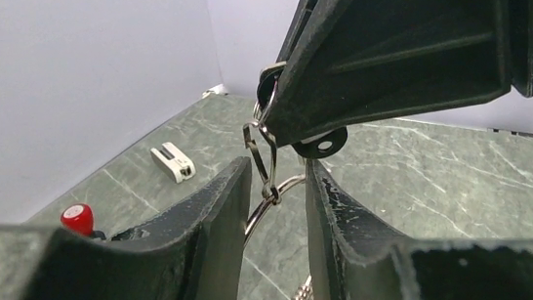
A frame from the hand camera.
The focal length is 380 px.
Side to side, the width of the white clip is about 4 centimeters.
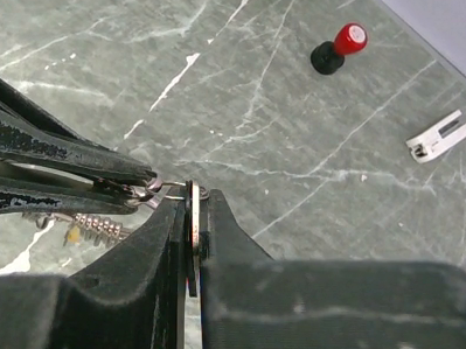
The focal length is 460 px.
Side to side, the width of the red-topped knob is about 4 centimeters.
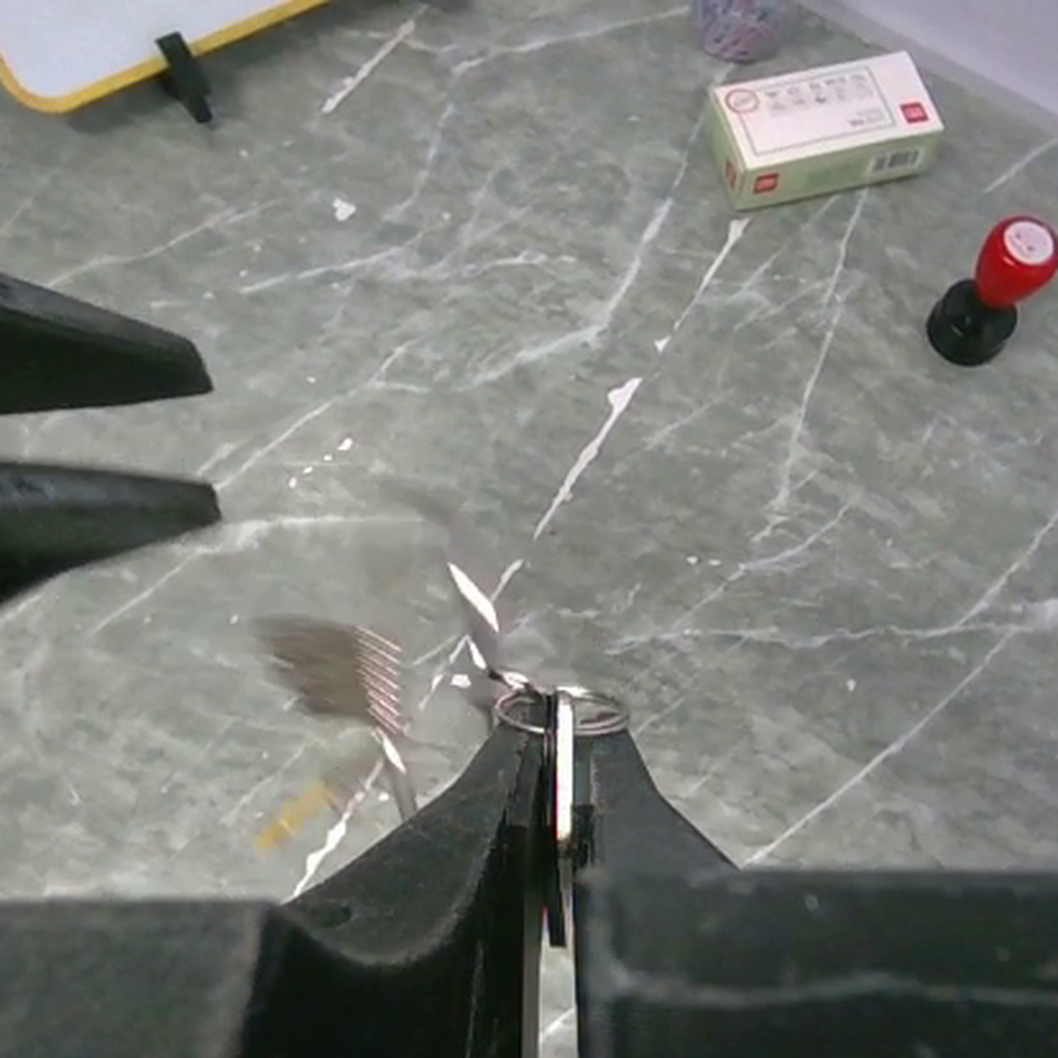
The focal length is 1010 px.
Side to side, the width of the white box is about 6 centimeters.
